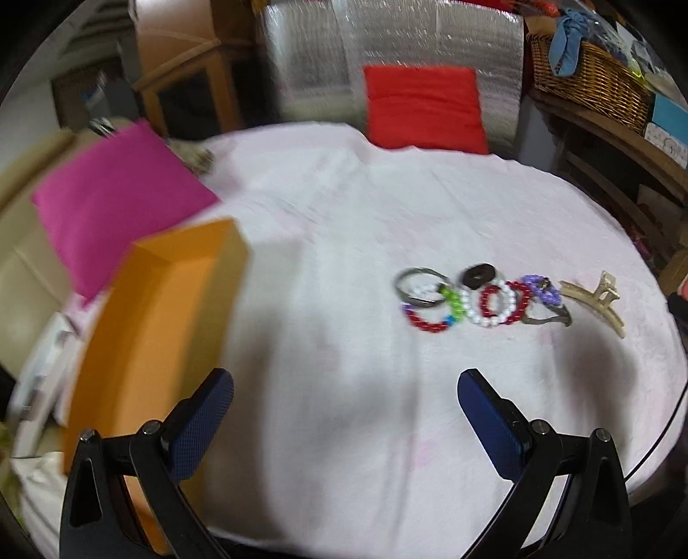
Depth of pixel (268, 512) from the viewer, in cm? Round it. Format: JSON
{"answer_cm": 16}
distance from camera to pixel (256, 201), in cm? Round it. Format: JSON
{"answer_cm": 47}
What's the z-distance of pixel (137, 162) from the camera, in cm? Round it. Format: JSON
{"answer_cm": 38}
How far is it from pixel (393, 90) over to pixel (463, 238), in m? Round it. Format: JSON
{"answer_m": 0.70}
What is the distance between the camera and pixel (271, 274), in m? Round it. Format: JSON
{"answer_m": 0.32}
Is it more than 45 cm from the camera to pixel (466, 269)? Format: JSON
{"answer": false}
